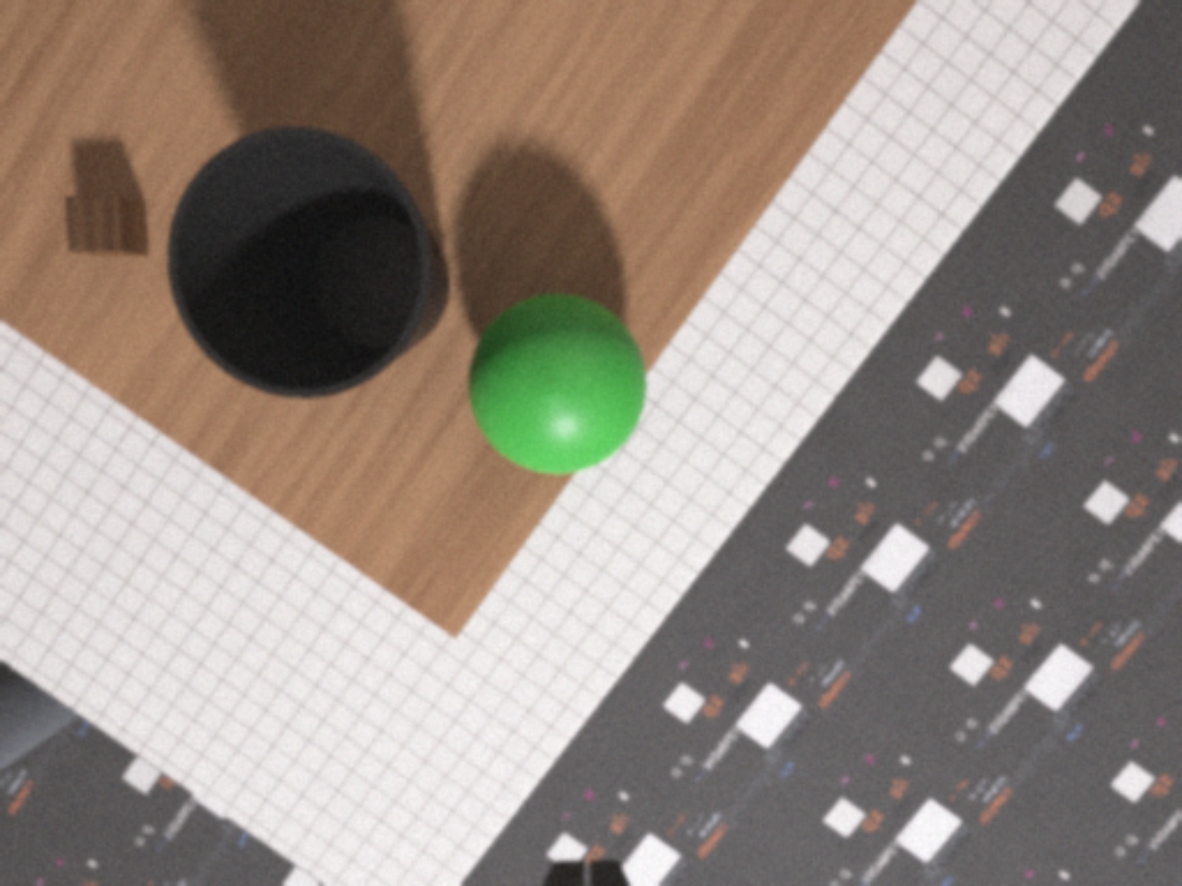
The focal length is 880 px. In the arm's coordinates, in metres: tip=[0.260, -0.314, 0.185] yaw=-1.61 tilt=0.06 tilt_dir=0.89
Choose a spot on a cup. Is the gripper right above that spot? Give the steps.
Cup: pixel (303, 264)
Going straight down, the gripper lands at: (613, 530)
Offset right in the image ≈ -0.122 m
Offset up in the image ≈ 0.108 m
Image right, in the arm's axes = (cos(yaw), sin(yaw)) = (cos(-1.61), sin(-1.61)) = (-0.039, -0.999)
Image up, in the arm's axes = (-sin(yaw), cos(yaw)) = (0.999, -0.039)
Move = offset right × image right + offset up × image up = -0.122 × (-0.039, -0.999) + 0.108 × (0.999, -0.039) = (0.113, 0.118) m
Target = tip + move = (0.260, -0.314) + (0.113, 0.118) = (0.373, -0.196) m
Length of the move = √(0.113² + 0.118²) = 0.163 m
Lined up (within 0.02 m)? 0.163 ≥ 0.02, so no
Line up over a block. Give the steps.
Block: pixel (107, 227)
Going straight down, the gripper lands at: (613, 530)
Offset right in the image ≈ -0.197 m
Offset up in the image ≈ 0.121 m
Image right, in the arm's axes = (cos(yaw), sin(yaw)) = (cos(-1.61), sin(-1.61)) = (-0.039, -0.999)
Image up, in the arm's axes = (-sin(yaw), cos(yaw)) = (0.999, -0.039)
Move = offset right × image right + offset up × image up = -0.197 × (-0.039, -0.999) + 0.121 × (0.999, -0.039) = (0.129, 0.192) m
Target = tip + move = (0.260, -0.314) + (0.129, 0.192) = (0.389, -0.122) m
Length of the move = √(0.129² + 0.192²) = 0.231 m
Lined up before the move (within 0.02 m)? 0.231 ≥ 0.02, so no
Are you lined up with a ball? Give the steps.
Ball: pixel (557, 384)
Going straight down, the gripper lands at: (613, 530)
Offset right in the image ≈ -0.018 m
Offset up in the image ≈ 0.064 m
Image right, in the arm's axes = (cos(yaw), sin(yaw)) = (cos(-1.61), sin(-1.61)) = (-0.039, -0.999)
Image up, in the arm's axes = (-sin(yaw), cos(yaw)) = (0.999, -0.039)
Move = offset right × image right + offset up × image up = -0.018 × (-0.039, -0.999) + 0.064 × (0.999, -0.039) = (0.065, 0.015) m
Target = tip + move = (0.260, -0.314) + (0.065, 0.015) = (0.325, -0.299) m
Length of the move = √(0.065² + 0.015²) = 0.067 m
Lined up (within 0.02 m)? 0.067 ≥ 0.02, so no
